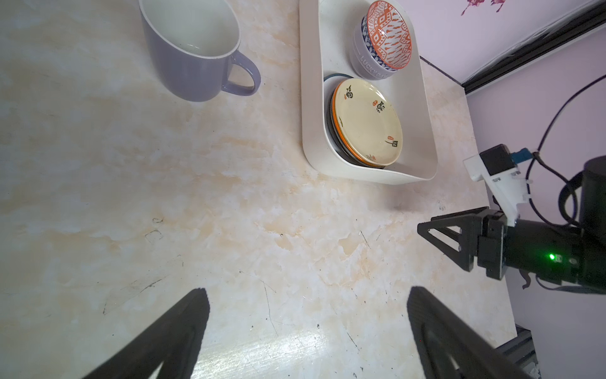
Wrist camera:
Operator: need to line up on the cream plate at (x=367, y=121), how much each way
I need it in metres.
Robot: 0.12 meters right, 0.01 meters up
Operator: Gripper vs the mug at (x=190, y=29) in the camera picture: move up or move down to point straight at it?
Robot: up
Operator: How far sideways must you move the gripper to be aligned with the mug at (x=190, y=29), in metres?
Robot: 0.14 meters left
Operator: How far must the jaws travel forward to reach the level of the mug at (x=190, y=29), in metres?
Robot: 0.25 meters
